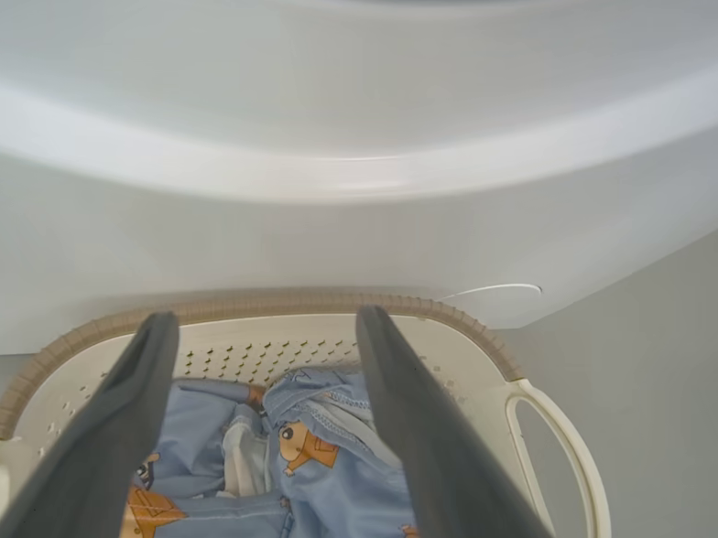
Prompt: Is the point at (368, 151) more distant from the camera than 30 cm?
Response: Nope

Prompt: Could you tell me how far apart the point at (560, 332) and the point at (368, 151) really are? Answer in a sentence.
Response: The segment joining the point at (560, 332) and the point at (368, 151) has a length of 40.5 cm.

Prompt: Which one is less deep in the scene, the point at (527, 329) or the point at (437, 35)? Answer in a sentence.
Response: Looking at the point at (527, 329) and the point at (437, 35), the camera sits closer to the point at (437, 35).

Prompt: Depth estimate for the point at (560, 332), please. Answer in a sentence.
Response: The depth at the point at (560, 332) is 52.8 cm.

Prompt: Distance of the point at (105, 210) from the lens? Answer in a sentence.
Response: The z-distance from the camera to the point at (105, 210) is 16.8 cm.

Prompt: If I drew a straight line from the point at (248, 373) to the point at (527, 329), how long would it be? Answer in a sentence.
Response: Measured point to point, the point at (248, 373) and the point at (527, 329) are 31.0 cm apart.

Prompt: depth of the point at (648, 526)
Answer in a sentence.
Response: The estimated depth of the point at (648, 526) from the camera is 45.8 cm.

